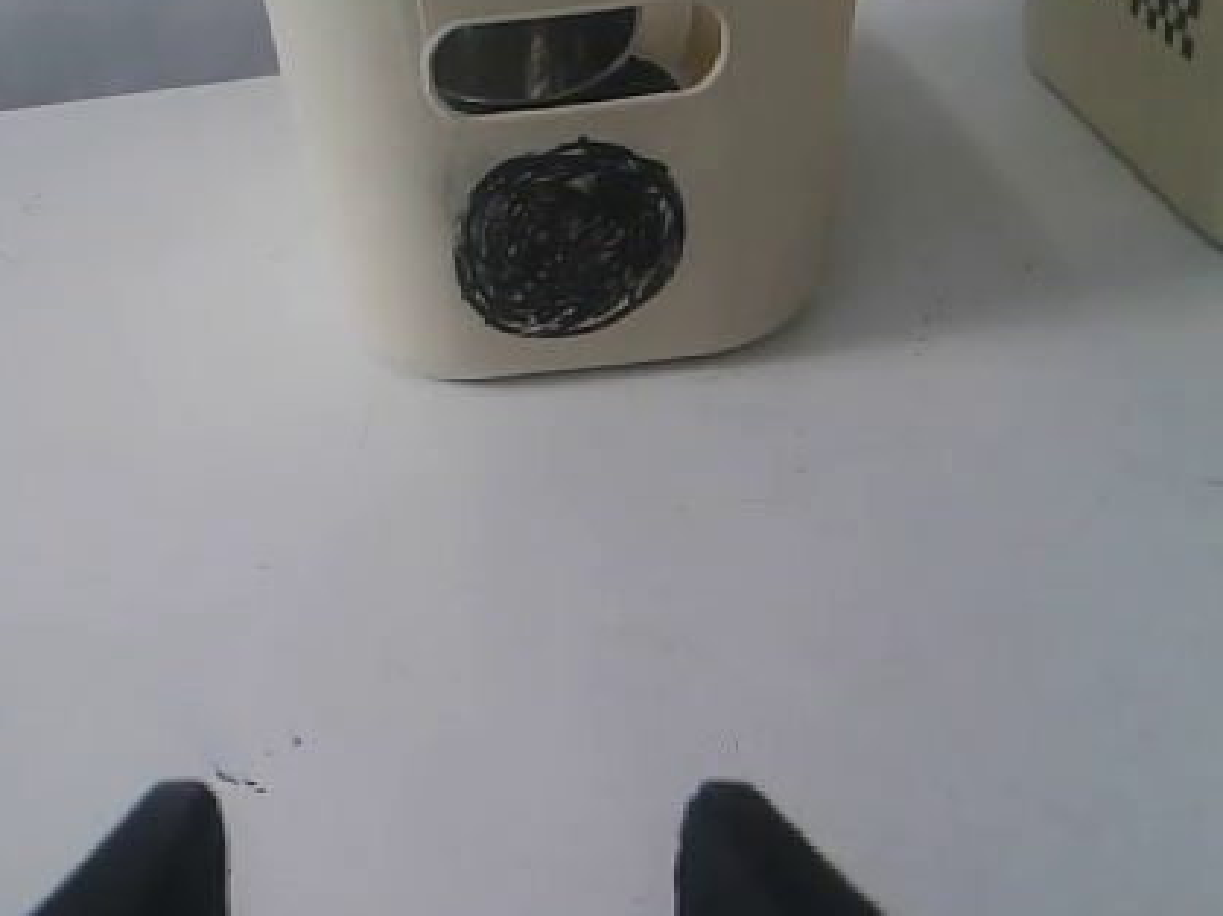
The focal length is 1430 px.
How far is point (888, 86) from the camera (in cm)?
60.4
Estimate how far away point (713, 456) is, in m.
0.411
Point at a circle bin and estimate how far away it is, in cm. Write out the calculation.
Pixel: (553, 129)
Endpoints: (302, 123), (839, 123)
Span in the image = 839 − 302 = 537 px
True span ≈ 15.3 cm
Depth = focal length × true span / span in the image = 1430 × 15.3 / 537 = 40.7 cm
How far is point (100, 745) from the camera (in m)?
0.345
